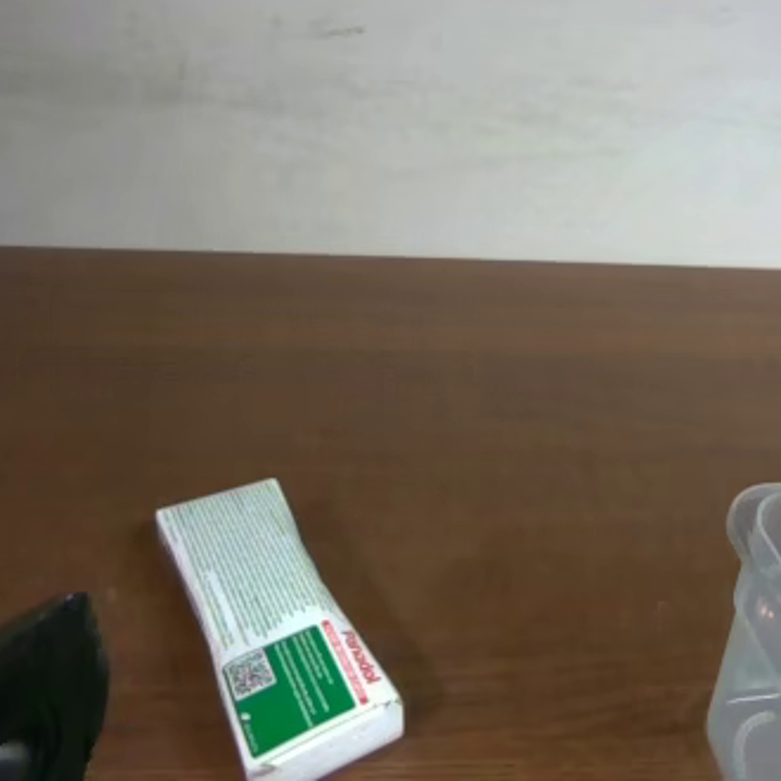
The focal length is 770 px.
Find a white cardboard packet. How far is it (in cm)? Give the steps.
Pixel: (304, 685)
Edge pixels: (210, 654), (339, 608)
Apparent span = √((339 - 210)² + (654 - 608)²) = 137 px
True span ≈ 4.5 cm
Depth = focal length · true span / apparent span = 770 · 4.5 / 137 = 25.3 cm
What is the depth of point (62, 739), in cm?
8.5
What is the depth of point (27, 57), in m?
0.523
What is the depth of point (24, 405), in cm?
41.3
